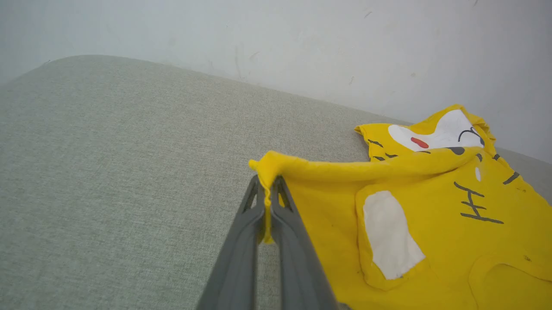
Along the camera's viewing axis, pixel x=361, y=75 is 48 centimetres out.
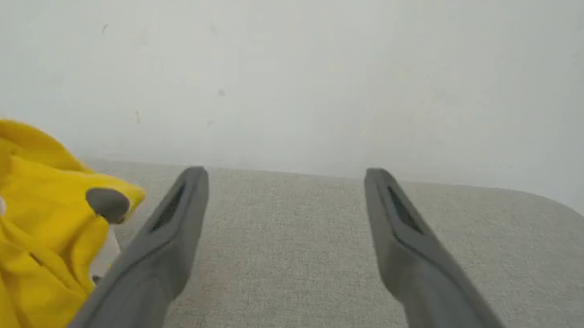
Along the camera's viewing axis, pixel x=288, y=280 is 30 centimetres out.
